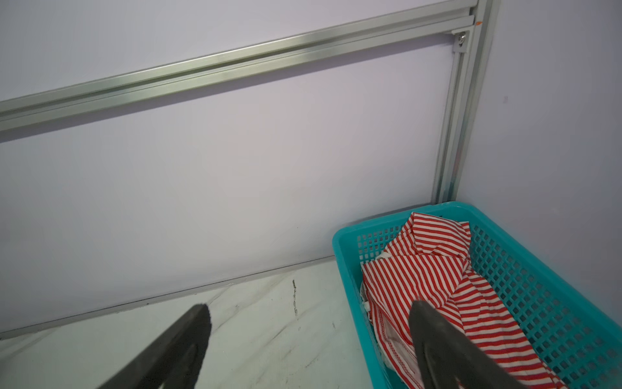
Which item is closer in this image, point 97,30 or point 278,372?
point 97,30

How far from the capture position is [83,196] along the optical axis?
14.06 inches

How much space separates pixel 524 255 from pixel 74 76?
2.068 ft

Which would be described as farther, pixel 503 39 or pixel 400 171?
pixel 400 171

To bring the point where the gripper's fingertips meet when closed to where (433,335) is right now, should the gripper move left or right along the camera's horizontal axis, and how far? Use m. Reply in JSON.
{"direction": "right", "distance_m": 0.046}

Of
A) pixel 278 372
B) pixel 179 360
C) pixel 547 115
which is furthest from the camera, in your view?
pixel 278 372

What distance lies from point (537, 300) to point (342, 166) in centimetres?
31.4

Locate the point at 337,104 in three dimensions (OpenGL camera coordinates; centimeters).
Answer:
(4.5, 11.9, -33.3)

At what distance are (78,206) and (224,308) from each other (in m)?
0.301

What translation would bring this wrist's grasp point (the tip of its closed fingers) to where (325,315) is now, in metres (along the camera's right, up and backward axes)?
(0.034, -0.162, -0.295)

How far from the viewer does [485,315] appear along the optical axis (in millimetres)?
318

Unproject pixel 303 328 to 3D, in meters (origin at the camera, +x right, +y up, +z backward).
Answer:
(-0.006, -0.229, -0.380)

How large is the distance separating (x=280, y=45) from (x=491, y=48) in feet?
0.915

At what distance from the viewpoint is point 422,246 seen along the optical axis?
1.217ft

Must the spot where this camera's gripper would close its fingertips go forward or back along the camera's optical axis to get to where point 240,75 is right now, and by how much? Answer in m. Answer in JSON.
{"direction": "forward", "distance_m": 0.186}

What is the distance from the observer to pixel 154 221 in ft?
1.311

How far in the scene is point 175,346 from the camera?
2.86 inches

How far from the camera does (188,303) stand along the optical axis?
45.9 centimetres

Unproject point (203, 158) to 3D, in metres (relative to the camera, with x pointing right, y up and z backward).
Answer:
(-0.165, 0.045, -0.349)

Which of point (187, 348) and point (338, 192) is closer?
point (187, 348)

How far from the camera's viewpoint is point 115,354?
15.95 inches

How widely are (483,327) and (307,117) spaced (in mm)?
381

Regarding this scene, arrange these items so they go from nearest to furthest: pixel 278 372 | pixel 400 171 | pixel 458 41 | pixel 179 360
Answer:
pixel 179 360 < pixel 458 41 < pixel 278 372 < pixel 400 171

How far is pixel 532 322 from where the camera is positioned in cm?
29.3

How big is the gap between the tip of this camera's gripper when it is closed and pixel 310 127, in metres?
0.288

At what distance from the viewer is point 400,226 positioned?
40.0cm

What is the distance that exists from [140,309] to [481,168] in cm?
70.7
